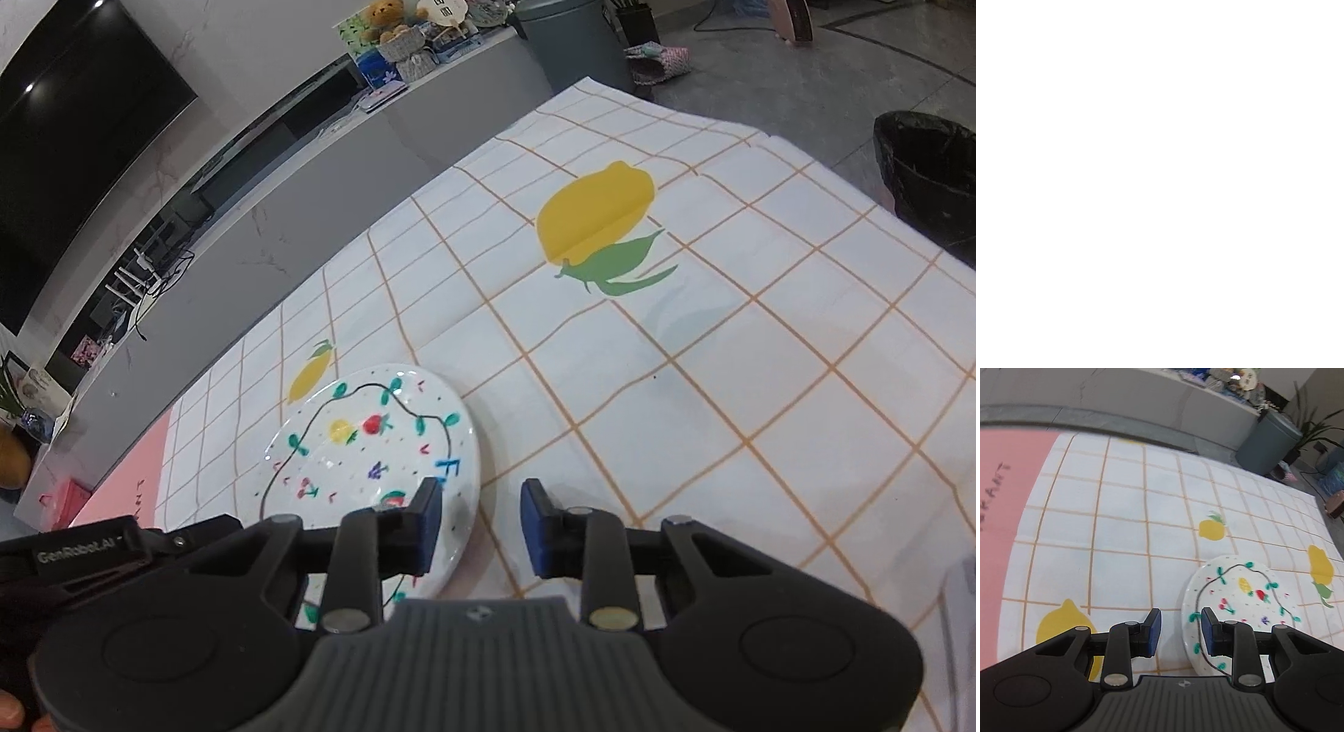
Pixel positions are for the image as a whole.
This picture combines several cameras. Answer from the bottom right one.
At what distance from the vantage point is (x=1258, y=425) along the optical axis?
3.759 feet

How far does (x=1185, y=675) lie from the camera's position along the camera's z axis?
0.16 m

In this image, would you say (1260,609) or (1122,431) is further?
(1122,431)

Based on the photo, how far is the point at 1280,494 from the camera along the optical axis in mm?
381

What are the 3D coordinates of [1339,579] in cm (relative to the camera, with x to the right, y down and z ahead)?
(31.3, 5.0, 31.3)

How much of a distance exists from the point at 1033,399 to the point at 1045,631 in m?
1.35

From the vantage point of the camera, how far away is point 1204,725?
41mm

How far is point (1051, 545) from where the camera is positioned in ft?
0.58

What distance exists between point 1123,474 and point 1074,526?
0.10 m

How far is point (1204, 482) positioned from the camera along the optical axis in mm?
300

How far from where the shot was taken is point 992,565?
0.482ft

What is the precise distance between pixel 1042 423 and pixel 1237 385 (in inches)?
44.49

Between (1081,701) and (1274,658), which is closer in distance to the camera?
(1081,701)

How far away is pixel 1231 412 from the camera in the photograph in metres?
1.13

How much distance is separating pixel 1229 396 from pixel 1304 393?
654 mm

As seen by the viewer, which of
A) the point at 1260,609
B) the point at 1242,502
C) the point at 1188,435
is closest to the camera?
the point at 1260,609

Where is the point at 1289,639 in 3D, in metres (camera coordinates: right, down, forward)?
(0.051, 0.036, 0.076)
